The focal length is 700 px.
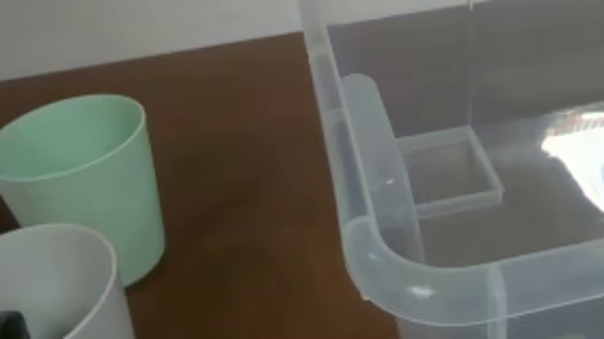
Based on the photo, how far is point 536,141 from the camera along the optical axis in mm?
415

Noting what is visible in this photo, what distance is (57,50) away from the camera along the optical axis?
61.8 cm

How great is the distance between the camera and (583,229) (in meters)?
0.348

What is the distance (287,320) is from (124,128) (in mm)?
130

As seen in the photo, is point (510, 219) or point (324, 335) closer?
point (324, 335)

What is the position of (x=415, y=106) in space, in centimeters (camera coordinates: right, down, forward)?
(7.0, -3.8, 42.4)

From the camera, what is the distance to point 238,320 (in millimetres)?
349

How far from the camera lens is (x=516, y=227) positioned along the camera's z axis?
35.9 cm

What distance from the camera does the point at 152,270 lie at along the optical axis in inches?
15.32

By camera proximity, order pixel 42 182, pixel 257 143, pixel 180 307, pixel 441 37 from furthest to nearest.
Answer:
1. pixel 257 143
2. pixel 441 37
3. pixel 180 307
4. pixel 42 182

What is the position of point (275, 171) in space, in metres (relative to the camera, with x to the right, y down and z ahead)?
(-0.016, 0.001, 0.444)

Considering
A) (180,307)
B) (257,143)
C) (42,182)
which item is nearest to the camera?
(42,182)

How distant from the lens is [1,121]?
56.3 centimetres

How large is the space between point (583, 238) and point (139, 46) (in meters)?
0.419

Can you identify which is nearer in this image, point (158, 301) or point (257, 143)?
point (158, 301)

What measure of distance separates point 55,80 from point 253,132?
22.1cm

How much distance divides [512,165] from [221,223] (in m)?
0.171

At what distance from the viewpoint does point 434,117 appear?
429mm

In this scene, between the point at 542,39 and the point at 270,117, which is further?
the point at 270,117

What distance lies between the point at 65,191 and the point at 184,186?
12.4 centimetres

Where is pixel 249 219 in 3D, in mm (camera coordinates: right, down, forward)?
(-29, 27, 409)

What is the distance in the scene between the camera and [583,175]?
0.382 m

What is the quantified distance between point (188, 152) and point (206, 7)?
17.7cm
